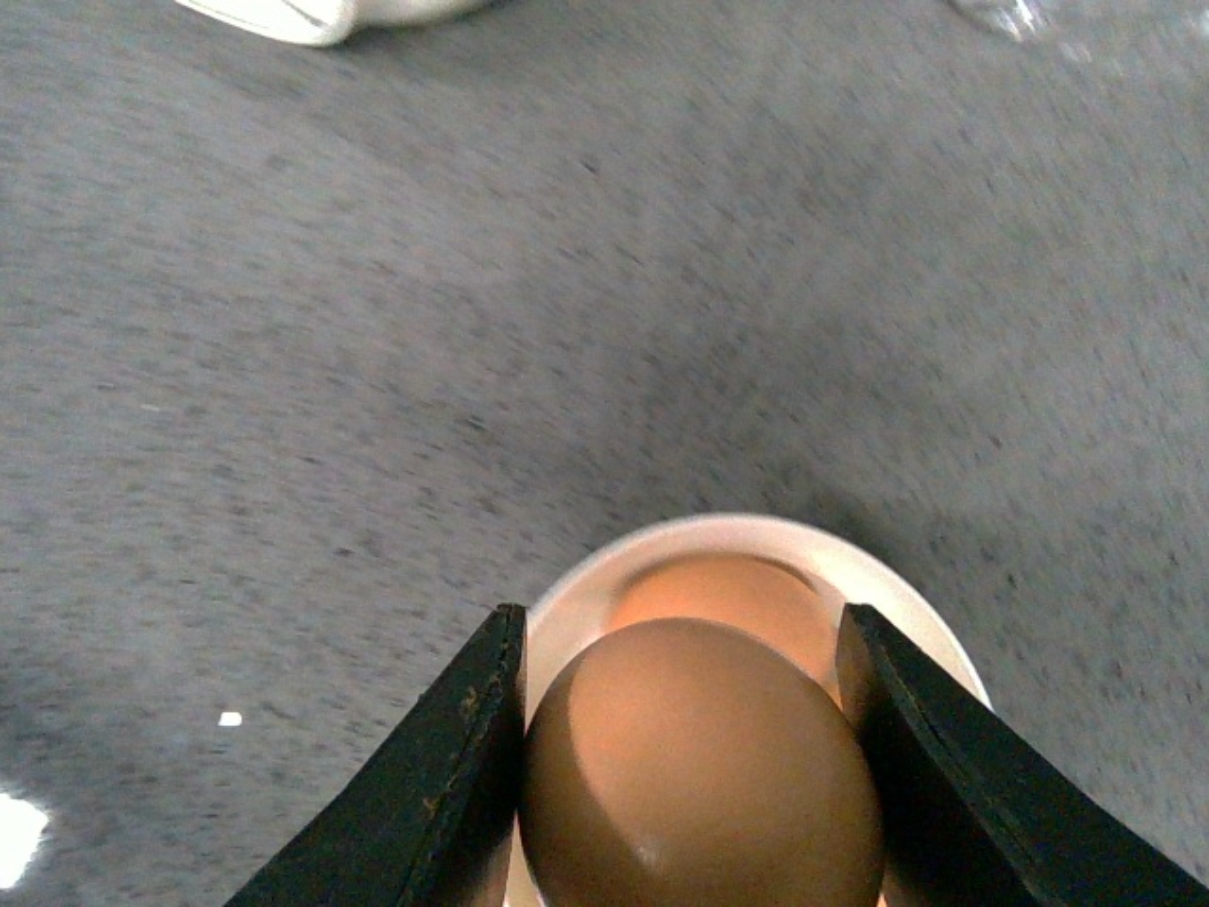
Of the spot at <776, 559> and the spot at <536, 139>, the spot at <536, 139> is lower.
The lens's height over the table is 22.1 centimetres.
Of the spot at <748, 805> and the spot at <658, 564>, the spot at <748, 805> is higher.
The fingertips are 11.8 centimetres off the table.
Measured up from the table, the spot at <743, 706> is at 13.5 centimetres.
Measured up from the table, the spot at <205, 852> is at 0.0 centimetres.
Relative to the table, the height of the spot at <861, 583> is 4.1 centimetres.
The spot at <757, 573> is 3.9 centimetres above the table.
